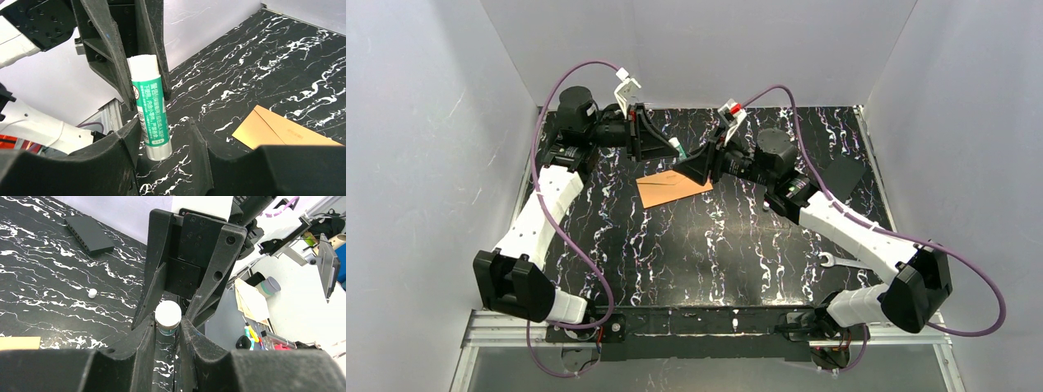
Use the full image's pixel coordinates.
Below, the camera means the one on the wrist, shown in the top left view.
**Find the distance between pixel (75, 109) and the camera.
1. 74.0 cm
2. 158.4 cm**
1

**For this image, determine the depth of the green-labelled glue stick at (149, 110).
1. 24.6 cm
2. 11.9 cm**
2

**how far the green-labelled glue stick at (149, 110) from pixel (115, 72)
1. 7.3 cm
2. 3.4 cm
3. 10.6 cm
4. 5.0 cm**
4

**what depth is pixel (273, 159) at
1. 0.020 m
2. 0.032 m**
2

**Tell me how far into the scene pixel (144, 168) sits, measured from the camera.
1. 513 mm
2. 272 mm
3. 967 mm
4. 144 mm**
1

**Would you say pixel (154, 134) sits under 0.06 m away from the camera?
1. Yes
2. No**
2

